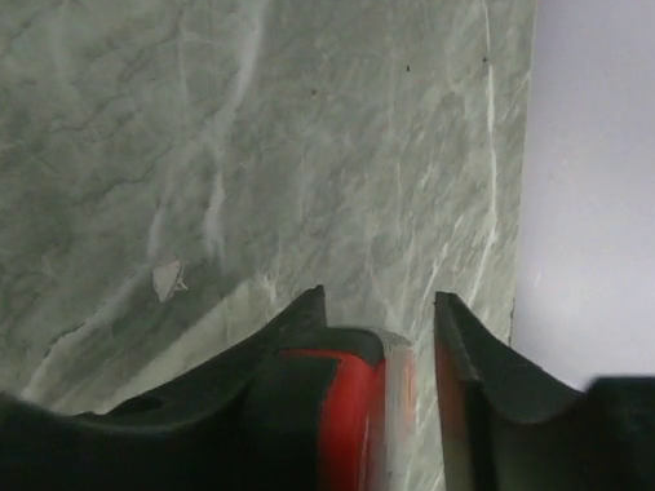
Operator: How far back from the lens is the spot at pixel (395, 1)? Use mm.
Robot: 164mm
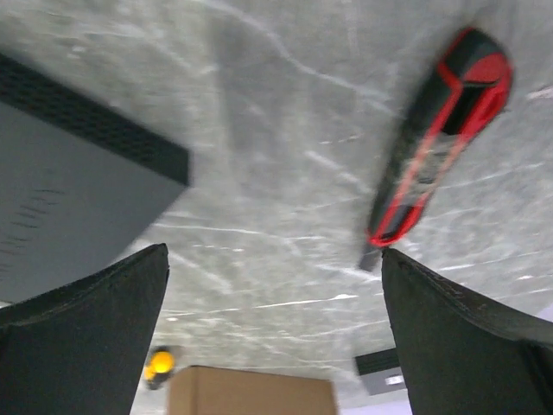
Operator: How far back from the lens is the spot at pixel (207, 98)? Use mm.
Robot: 173mm
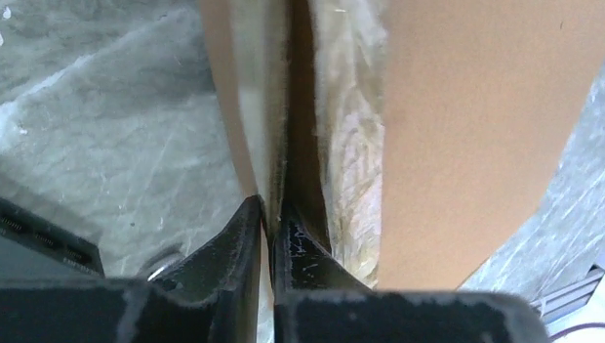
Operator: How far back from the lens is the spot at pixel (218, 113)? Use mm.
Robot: 198mm
